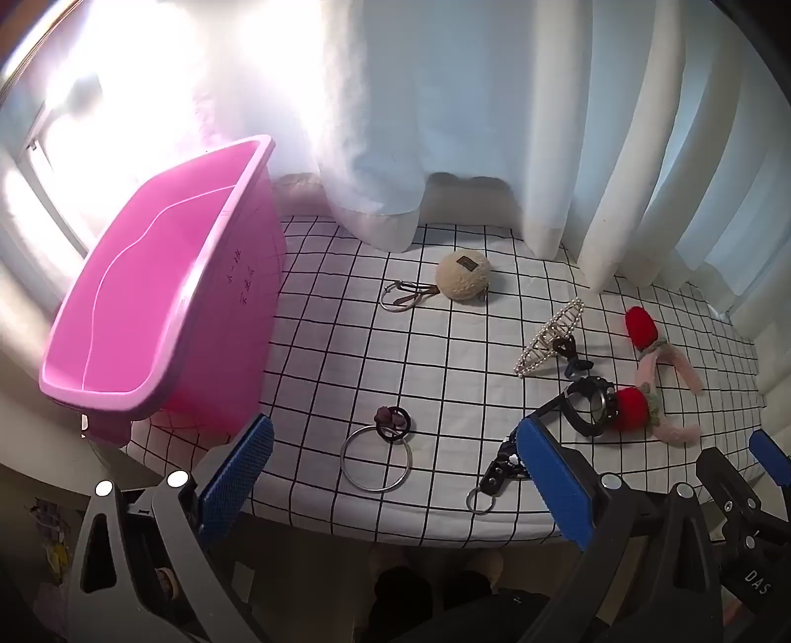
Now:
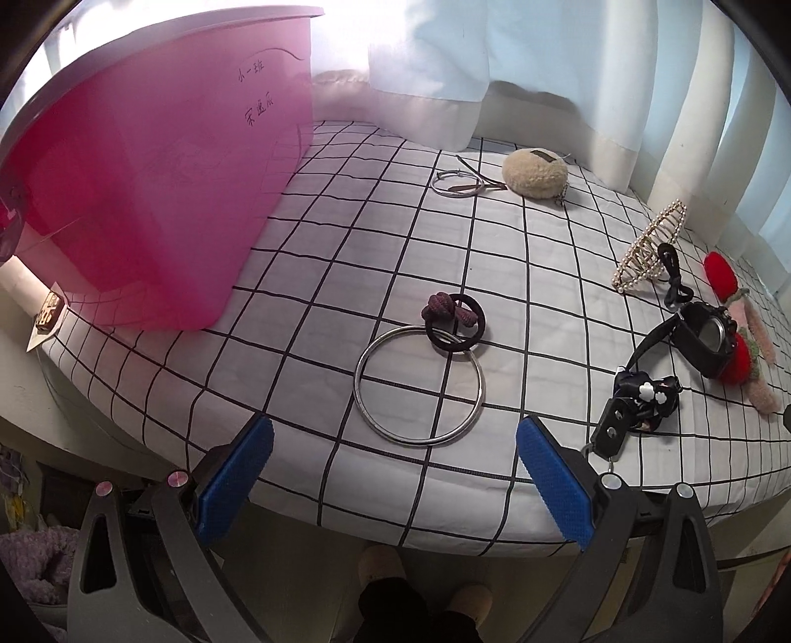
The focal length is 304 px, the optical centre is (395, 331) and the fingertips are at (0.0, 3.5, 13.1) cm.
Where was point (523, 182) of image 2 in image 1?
[449, 292]
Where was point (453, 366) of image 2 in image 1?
[393, 448]
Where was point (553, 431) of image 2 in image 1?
[453, 481]
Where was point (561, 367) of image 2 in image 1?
[462, 442]
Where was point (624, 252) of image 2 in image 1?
[530, 340]
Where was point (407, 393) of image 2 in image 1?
[370, 465]
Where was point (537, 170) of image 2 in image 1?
[459, 282]
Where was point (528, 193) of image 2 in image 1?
[455, 298]
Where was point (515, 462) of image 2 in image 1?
[429, 498]
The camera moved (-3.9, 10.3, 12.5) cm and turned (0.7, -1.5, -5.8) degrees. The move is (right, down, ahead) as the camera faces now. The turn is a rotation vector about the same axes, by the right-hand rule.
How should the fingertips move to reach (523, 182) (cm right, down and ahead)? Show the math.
Same point in image 1: (449, 292)
Lens distortion: too large to triangulate
Estimated depth: about 24.3 cm
Right of the camera: about 12.0 cm
Down from the camera: about -14.0 cm
Offset = (right, down, depth) - fingertips = (12.0, -14.0, 24.3) - (0.0, 3.5, 13.1) = (12.0, -17.5, 11.2) cm
Between the fingers? no
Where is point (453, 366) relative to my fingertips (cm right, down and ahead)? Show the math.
Same point in image 1: (393, 448)
Lens distortion: too large to triangulate
Estimated depth: about 17.0 cm
Right of the camera = (x - centre x) * depth / focal length = (453 - 395) * 17.0 / 304 = 3.2 cm
Down from the camera = (y - centre y) * depth / focal length = (366 - 331) * 17.0 / 304 = 2.0 cm
Offset = (right, down, depth) - fingertips = (3.2, 2.0, 17.0) - (0.0, 3.5, 13.1) = (3.2, -1.5, 3.9) cm
Between the fingers? no
